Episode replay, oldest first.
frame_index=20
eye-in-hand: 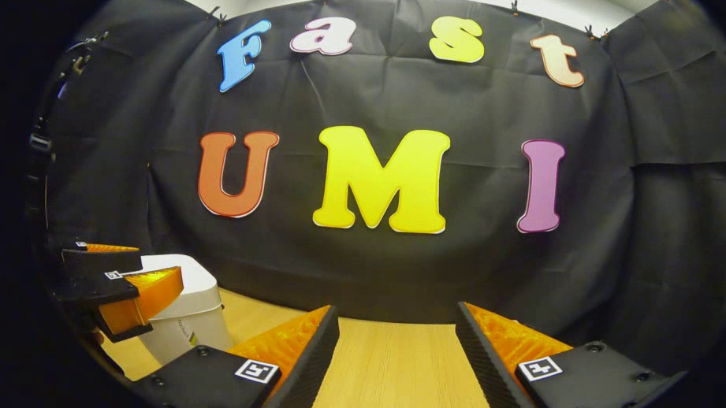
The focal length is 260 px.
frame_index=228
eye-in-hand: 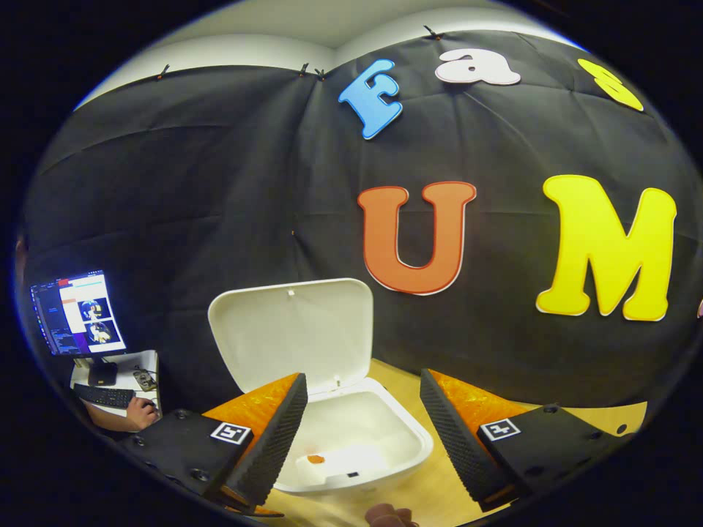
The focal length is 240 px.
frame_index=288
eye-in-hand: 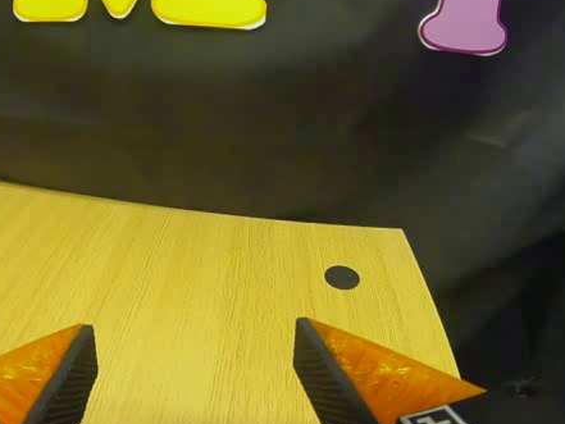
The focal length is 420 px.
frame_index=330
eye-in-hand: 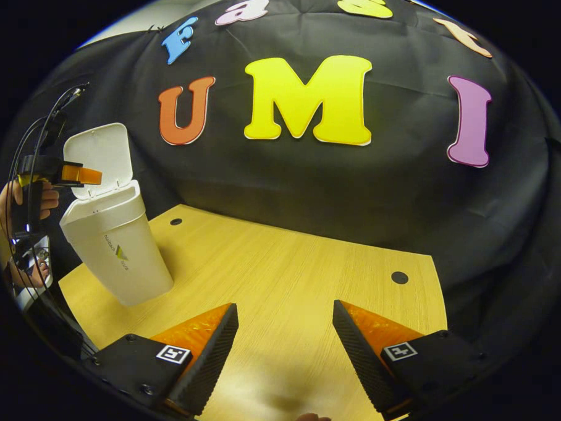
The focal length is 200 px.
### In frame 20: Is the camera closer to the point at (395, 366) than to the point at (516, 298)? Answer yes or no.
yes

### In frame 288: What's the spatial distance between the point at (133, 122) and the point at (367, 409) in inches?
22.5 inches or so.

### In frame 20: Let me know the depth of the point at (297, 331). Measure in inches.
4.6 inches, roughly.

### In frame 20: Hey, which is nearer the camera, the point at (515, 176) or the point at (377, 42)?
The point at (515, 176) is nearer.

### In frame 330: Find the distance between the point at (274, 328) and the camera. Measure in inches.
14.0 inches, roughly.

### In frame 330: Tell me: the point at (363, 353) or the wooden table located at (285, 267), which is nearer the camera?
The point at (363, 353) is closer to the camera.

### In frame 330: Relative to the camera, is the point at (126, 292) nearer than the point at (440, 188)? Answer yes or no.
yes

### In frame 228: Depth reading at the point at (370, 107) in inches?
It's roughly 23.5 inches from the lens.

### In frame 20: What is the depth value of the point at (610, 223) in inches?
The camera is 21.2 inches from the point at (610, 223).

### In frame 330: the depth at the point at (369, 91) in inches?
I'd say 14.6 inches.

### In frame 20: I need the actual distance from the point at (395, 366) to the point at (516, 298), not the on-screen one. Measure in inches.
My estimate is 17.6 inches.

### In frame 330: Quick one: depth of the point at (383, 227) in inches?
It's 21.9 inches away.

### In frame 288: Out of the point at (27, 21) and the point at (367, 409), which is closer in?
The point at (367, 409), I think.

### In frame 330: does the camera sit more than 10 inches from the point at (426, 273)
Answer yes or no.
yes

